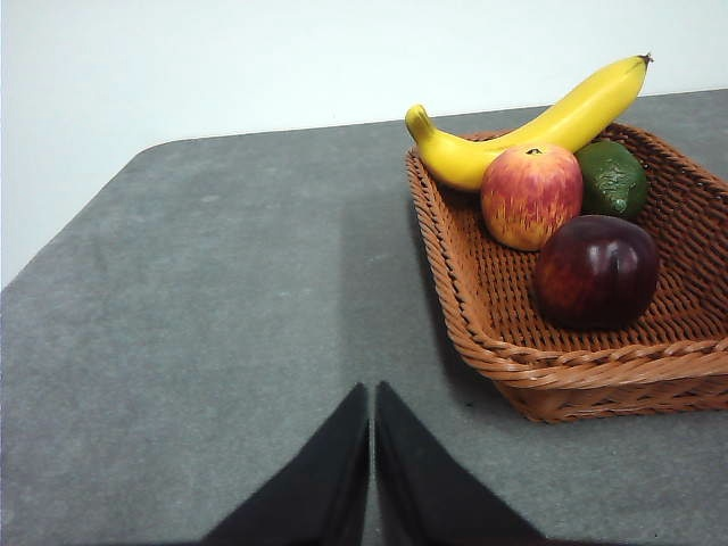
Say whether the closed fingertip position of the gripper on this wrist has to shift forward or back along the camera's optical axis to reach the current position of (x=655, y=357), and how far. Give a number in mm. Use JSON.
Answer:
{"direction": "forward", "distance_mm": 84}

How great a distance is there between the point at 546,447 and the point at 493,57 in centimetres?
57.8

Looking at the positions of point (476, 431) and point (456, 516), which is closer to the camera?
point (456, 516)

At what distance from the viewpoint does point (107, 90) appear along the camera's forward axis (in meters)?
0.67

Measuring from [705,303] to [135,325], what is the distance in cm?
36.4

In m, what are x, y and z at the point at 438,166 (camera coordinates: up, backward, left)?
(0.081, -0.392, -0.050)

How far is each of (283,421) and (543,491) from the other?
0.430 feet

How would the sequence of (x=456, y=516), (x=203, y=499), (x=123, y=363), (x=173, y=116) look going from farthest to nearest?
(x=173, y=116), (x=123, y=363), (x=203, y=499), (x=456, y=516)

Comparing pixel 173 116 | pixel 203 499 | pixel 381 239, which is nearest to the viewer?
pixel 203 499

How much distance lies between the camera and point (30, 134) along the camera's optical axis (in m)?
0.69

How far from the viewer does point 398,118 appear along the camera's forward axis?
0.72m

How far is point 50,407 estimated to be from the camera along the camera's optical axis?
29.5 cm

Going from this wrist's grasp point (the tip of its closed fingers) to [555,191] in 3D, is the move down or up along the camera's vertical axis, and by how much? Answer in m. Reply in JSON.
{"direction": "up", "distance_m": 0.084}

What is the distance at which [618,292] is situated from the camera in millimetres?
273

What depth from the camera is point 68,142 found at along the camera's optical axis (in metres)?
0.70

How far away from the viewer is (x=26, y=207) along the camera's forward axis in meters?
0.74

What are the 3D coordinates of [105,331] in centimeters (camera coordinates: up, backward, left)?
(-3.9, -35.2, 18.1)

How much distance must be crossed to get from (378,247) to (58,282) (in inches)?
10.06

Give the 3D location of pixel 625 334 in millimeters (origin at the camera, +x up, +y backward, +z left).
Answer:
(-35, -296, -144)

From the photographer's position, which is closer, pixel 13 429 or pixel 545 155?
pixel 13 429

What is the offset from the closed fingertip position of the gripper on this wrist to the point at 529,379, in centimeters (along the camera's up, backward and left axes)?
(-1.3, -8.4, -6.2)

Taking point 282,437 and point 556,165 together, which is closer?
point 282,437

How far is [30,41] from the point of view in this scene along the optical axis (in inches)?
24.74

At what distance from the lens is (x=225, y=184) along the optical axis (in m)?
0.56

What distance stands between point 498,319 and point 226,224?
0.28 m

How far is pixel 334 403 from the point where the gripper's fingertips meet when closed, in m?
0.17

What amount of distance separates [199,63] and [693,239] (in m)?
0.59
